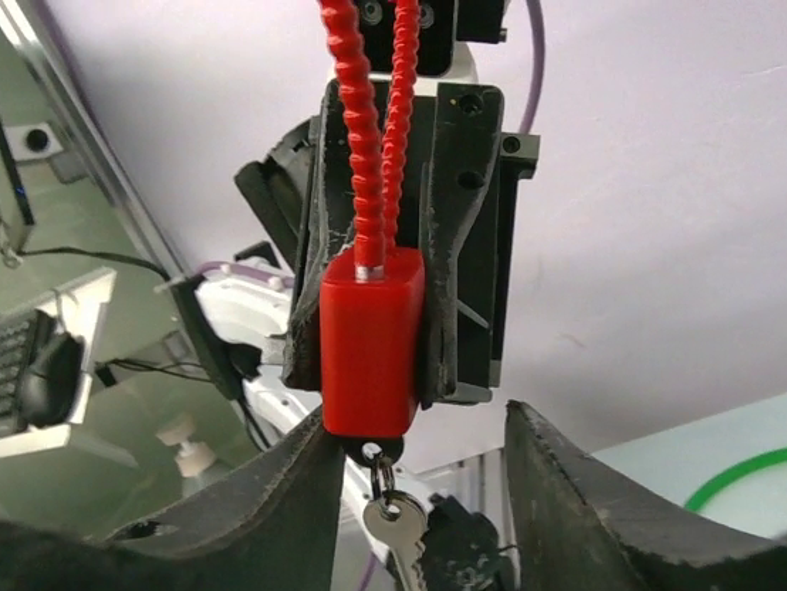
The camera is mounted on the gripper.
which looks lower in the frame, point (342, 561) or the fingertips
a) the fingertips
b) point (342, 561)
b
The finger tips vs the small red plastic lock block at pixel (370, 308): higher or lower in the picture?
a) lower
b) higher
a
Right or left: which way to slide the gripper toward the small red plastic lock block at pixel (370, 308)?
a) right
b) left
b
